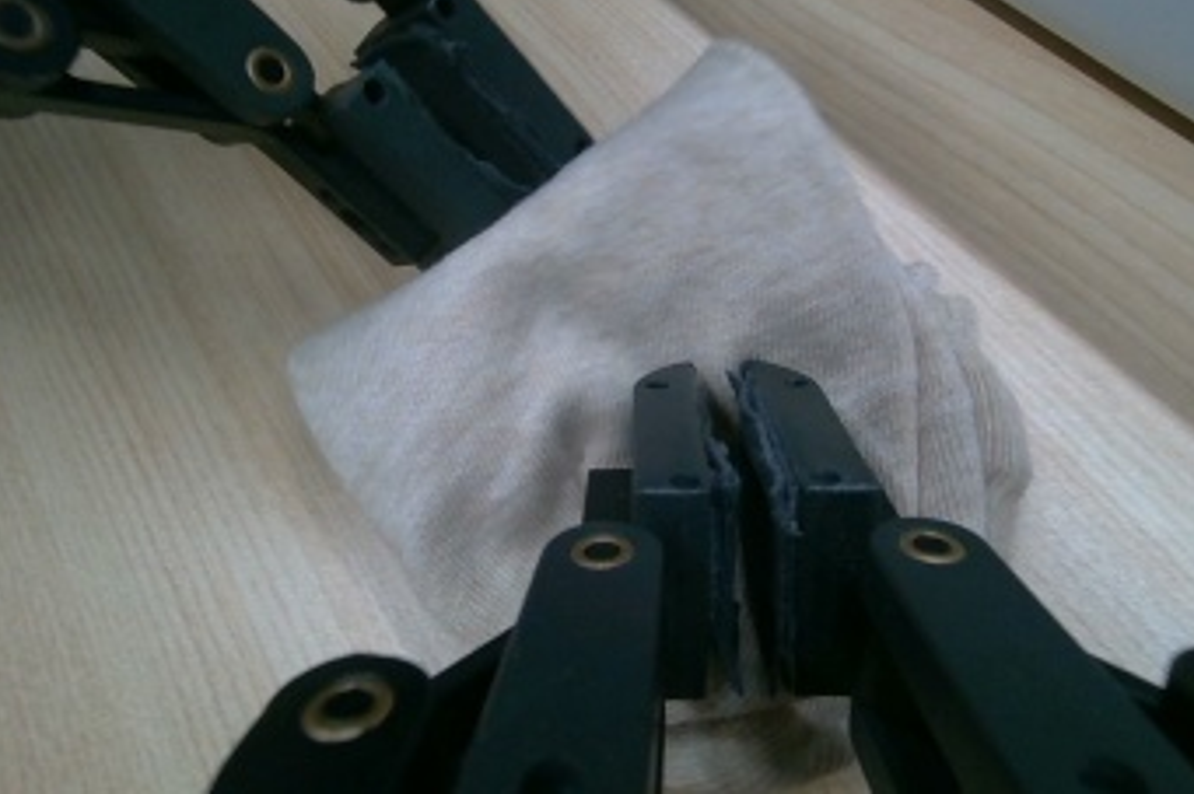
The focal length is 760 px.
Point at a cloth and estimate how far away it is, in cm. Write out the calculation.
Pixel: (695, 253)
Edge pixels: (363, 504), (901, 266)
Span in pixels = √((901 − 363)² + (504 − 266)²) = 588 px
Actual span ≈ 7.0 cm
Distance from the camera = focal length × actual span ÷ span in pixels = 760 × 7.0 ÷ 588 = 9.0 cm
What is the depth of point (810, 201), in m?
0.093
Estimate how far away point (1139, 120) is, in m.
0.139
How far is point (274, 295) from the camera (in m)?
0.145
